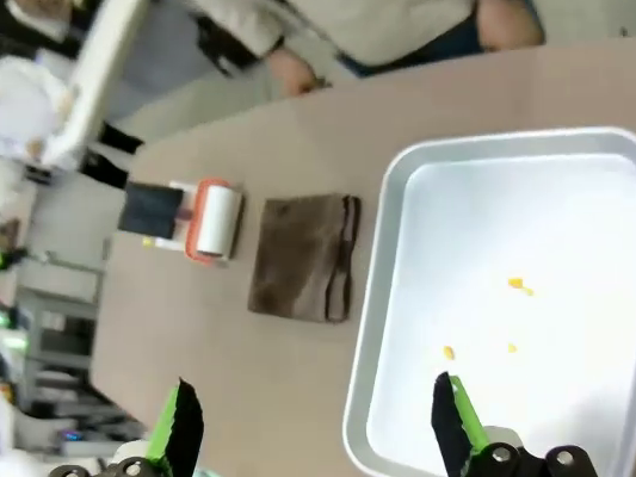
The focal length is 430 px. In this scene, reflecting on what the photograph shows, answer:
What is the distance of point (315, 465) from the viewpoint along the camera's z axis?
0.474 m

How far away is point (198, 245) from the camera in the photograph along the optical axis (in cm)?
63.2

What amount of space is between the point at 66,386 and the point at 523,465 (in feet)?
8.585

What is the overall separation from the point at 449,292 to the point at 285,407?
25.7 cm

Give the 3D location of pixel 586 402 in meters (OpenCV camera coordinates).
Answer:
(0.238, 0.140, 0.313)

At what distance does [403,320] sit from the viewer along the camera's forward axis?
45.2 centimetres

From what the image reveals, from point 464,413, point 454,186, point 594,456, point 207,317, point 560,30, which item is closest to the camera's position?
point 464,413

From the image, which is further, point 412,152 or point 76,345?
point 76,345

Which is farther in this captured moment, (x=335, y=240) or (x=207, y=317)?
(x=207, y=317)

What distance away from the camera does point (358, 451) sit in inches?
16.51

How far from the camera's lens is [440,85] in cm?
49.4

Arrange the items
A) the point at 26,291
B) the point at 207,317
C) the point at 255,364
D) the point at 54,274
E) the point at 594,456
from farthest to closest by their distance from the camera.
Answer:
1. the point at 54,274
2. the point at 26,291
3. the point at 207,317
4. the point at 255,364
5. the point at 594,456

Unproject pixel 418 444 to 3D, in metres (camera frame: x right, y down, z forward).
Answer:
(0.104, 0.208, 0.403)

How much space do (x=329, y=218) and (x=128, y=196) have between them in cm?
33.3

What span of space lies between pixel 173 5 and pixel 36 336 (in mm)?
2888

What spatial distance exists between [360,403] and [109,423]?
226.3 cm

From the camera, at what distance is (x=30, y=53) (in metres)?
4.773

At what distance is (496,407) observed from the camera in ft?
1.198

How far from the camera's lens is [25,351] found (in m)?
1.748

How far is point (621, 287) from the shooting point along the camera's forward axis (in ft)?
1.046

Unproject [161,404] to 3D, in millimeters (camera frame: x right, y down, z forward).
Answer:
(-276, 294, 701)

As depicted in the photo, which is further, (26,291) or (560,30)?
(26,291)

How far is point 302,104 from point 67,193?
176.55 inches
